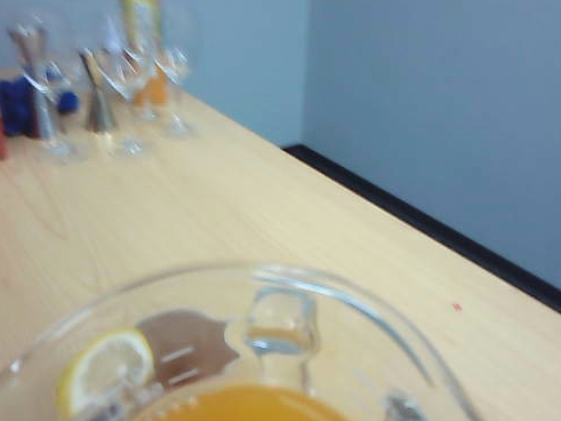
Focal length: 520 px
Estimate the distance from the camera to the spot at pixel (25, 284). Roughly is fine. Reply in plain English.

0.54 m or so.

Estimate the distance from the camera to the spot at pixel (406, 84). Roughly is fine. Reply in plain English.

1.86 m or so.

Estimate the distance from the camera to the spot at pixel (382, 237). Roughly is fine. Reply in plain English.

0.65 m or so.

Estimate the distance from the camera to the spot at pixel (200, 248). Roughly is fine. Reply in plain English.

0.61 m or so.

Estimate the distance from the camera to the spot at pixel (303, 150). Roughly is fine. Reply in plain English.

2.51 m or so.

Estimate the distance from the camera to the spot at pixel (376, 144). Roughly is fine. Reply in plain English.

2.09 m or so.

